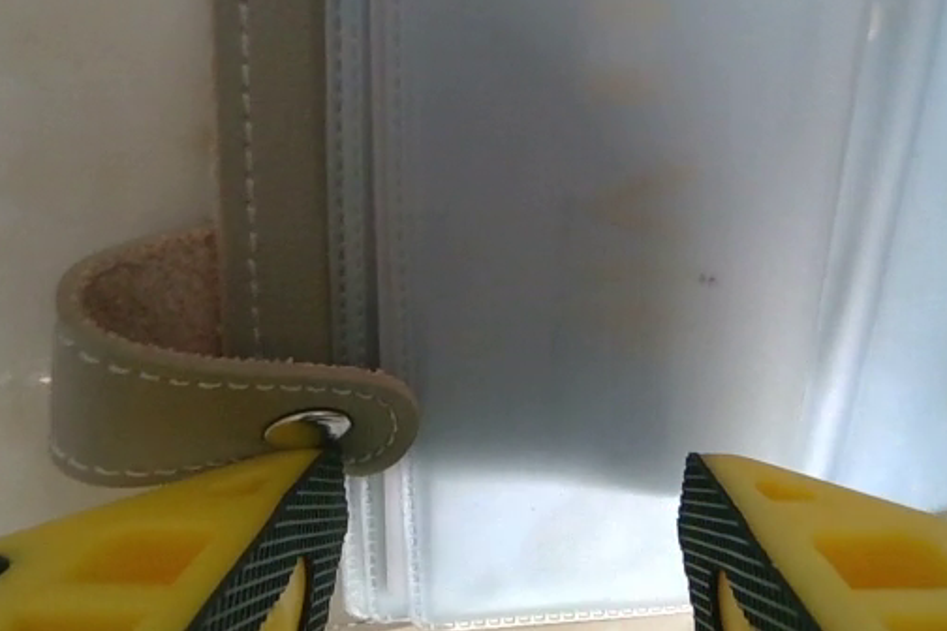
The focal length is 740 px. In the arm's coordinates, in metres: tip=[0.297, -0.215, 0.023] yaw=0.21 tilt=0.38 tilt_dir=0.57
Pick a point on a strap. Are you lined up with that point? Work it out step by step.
Strap: pixel (151, 408)
Going straight down, the gripper lands at: (504, 468)
Offset right in the image ~ -0.039 m
Offset up in the image ~ 0.022 m
Image right, in the arm's axes = (cos(yaw), sin(yaw)) = (cos(0.21), sin(0.21)) = (0.978, 0.208)
Image up, in the arm's axes = (-sin(yaw), cos(yaw)) = (-0.208, 0.978)
Move = offset right * image right + offset up * image up = -0.039 * (0.978, 0.208) + 0.022 * (-0.208, 0.978) = (-0.043, 0.013) m
New position = tip + move = (0.297, -0.215) + (-0.043, 0.013) = (0.254, -0.202) m
Distance to move = sqrt((-0.043)**2 + 0.013**2) = 0.045 m
Lined up (within 0.02 m)? 0.045 >= 0.02, so no
